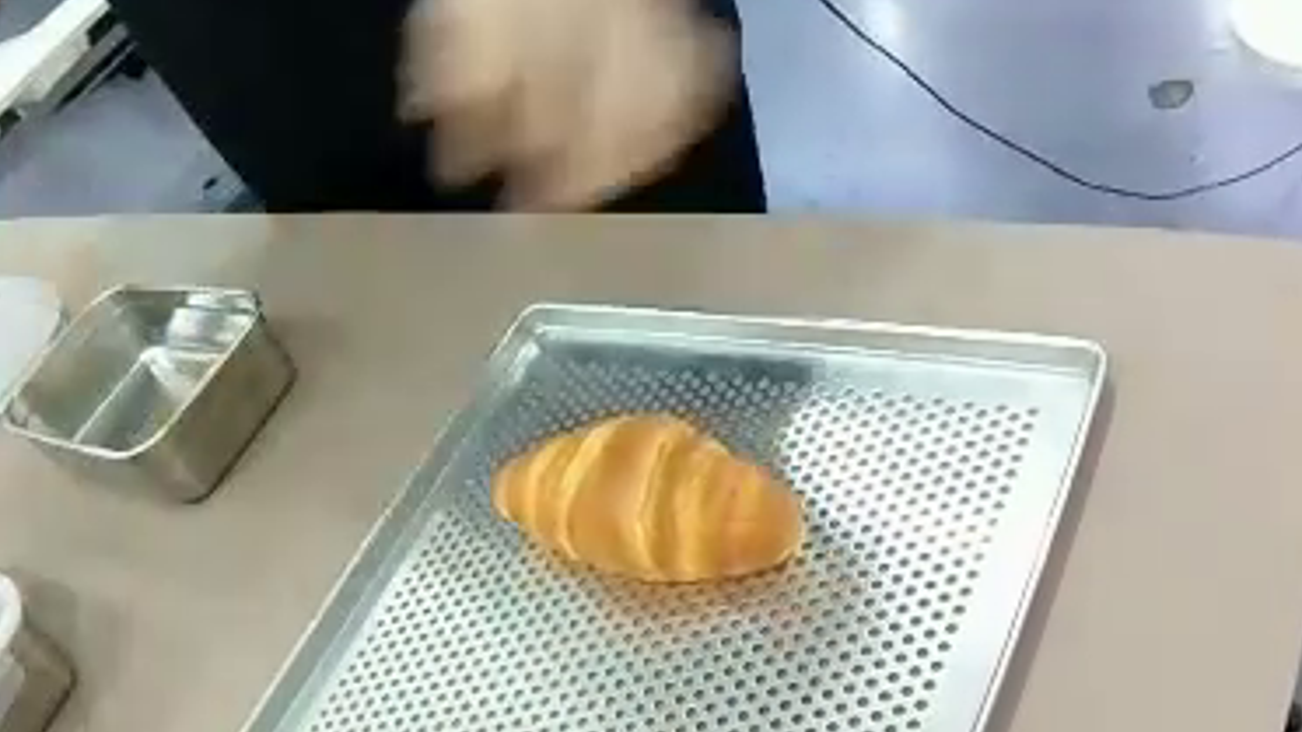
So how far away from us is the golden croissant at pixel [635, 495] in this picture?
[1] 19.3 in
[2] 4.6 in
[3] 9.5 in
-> 1
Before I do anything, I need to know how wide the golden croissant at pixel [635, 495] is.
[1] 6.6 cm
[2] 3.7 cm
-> 1
